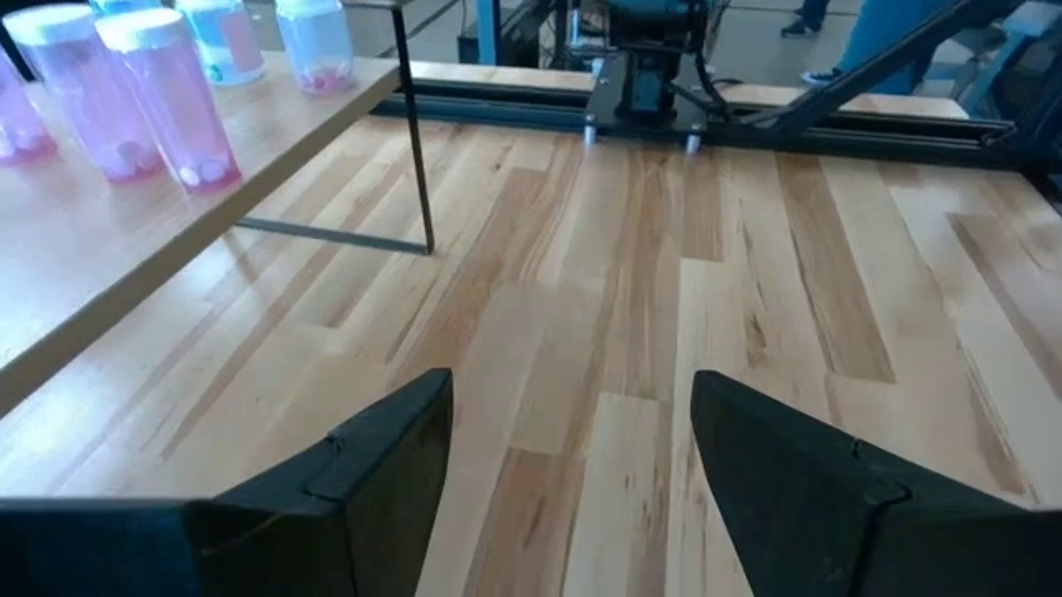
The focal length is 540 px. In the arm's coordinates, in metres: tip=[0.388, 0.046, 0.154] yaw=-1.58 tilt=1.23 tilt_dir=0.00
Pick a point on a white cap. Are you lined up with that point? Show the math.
White cap: pixel (30, 25)
Where the gripper would land if it went straight down: below the image
Error right in the image: about -0.183 m
Error up in the image: about 0.130 m
Image right, in the arm's axes = (cos(yaw), sin(yaw)) = (cos(-1.58), sin(-1.58)) = (-0.009, -1.000)
Image up, in the arm's axes = (-sin(yaw), cos(yaw)) = (1.000, -0.009)
Move = error right * image right + error up * image up = -0.183 * (-0.009, -1.000) + 0.130 * (1.000, -0.009) = (0.132, 0.182) m
Target = tip + move = (0.388, 0.046) + (0.132, 0.182) = (0.520, 0.228) m
Distance to move = sqrt(0.132^2 + 0.182^2) = 0.225 m
Lined up (within 0.02 m)? 0.225 >= 0.02, so no
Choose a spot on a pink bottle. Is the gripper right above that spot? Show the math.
Pink bottle: pixel (145, 35)
Where the gripper would land if it went straight down: below the image
Error right in the image: about -0.139 m
Error up in the image: about 0.121 m
Image right, in the arm's axes = (cos(yaw), sin(yaw)) = (cos(-1.58), sin(-1.58)) = (-0.009, -1.000)
Image up, in the arm's axes = (-sin(yaw), cos(yaw)) = (1.000, -0.009)
Move = error right * image right + error up * image up = -0.139 * (-0.009, -1.000) + 0.121 * (1.000, -0.009) = (0.122, 0.138) m
Target = tip + move = (0.388, 0.046) + (0.122, 0.138) = (0.510, 0.184) m
Distance to move = sqrt(0.122^2 + 0.138^2) = 0.184 m
Lined up (within 0.02 m)? 0.184 >= 0.02, so no
